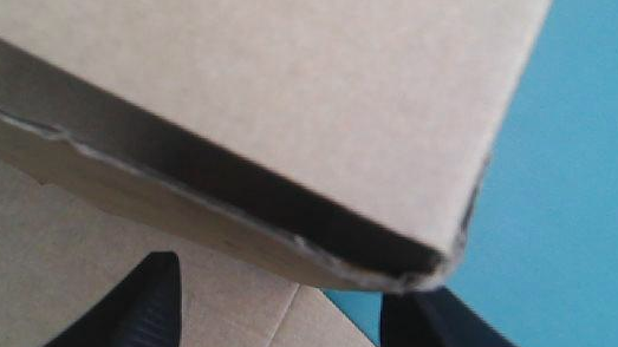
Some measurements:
**What's the range from the camera to the teal-green cover at pixel <571, 182>? Tell me briefly.**
The teal-green cover at pixel <571, 182> sits about 275 mm away.

**You're trying to reach the teal-green cover at pixel <571, 182>. Move left or right? Tell me briefly.**
right

